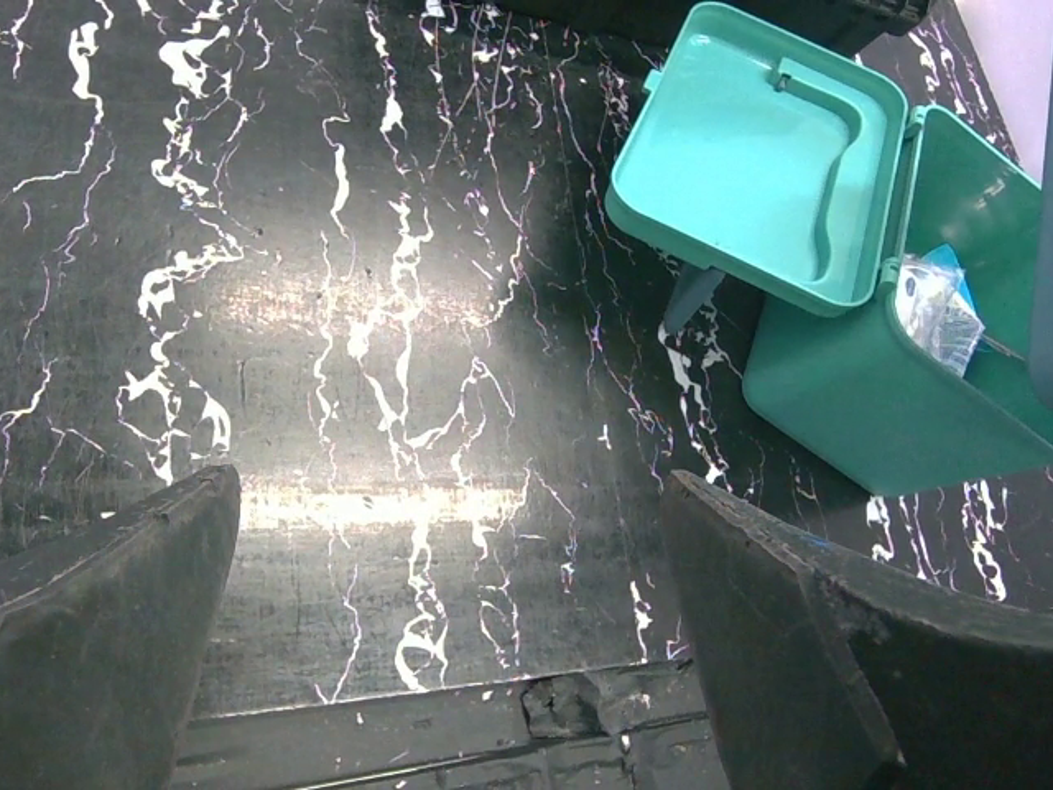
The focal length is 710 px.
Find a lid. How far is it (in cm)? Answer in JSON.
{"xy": [754, 176], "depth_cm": 44.9}
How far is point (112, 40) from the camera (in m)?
0.397
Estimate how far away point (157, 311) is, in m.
0.357
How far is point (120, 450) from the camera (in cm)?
32.9
